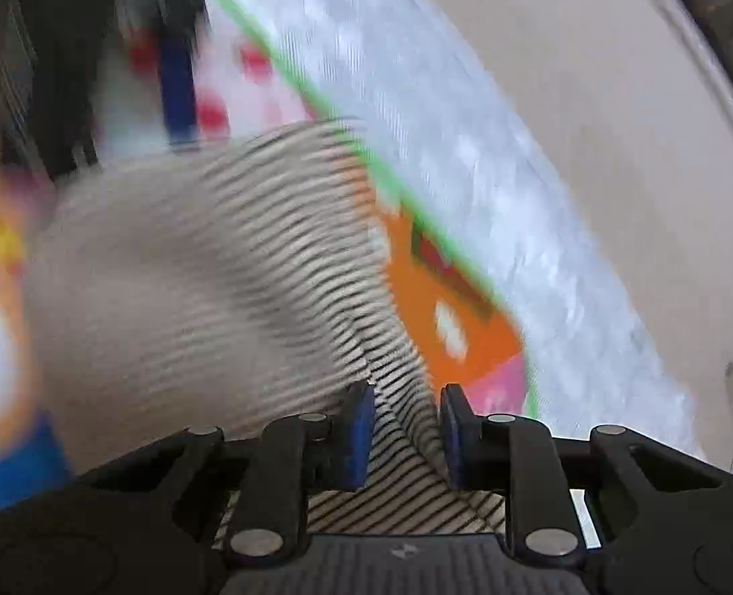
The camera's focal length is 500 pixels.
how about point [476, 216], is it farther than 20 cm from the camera yes
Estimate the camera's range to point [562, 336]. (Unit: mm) Roughly 436 mm from the viewpoint.
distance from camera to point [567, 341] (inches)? Depth: 17.3 in.
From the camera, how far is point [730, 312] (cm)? Looks like 120.2 cm.
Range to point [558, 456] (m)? 0.084 m, roughly.
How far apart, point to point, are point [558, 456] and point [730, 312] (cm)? About 152.4 cm apart.
